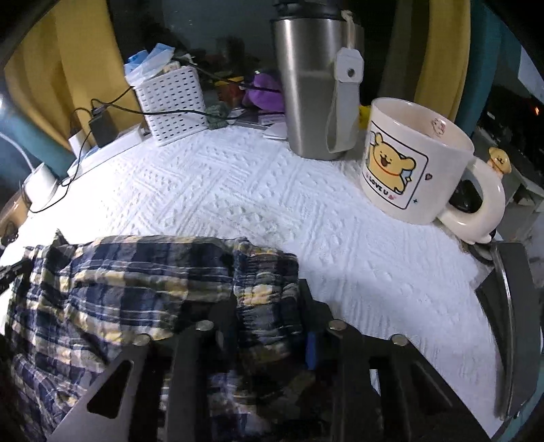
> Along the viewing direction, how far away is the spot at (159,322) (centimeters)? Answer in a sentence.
That's 10.2 centimeters.
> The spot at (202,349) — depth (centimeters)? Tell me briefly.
Depth: 6.7 centimeters.
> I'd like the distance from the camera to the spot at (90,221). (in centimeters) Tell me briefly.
Depth: 19.3 centimeters.
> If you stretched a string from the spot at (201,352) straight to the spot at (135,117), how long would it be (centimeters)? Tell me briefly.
Close to 45.2 centimeters.
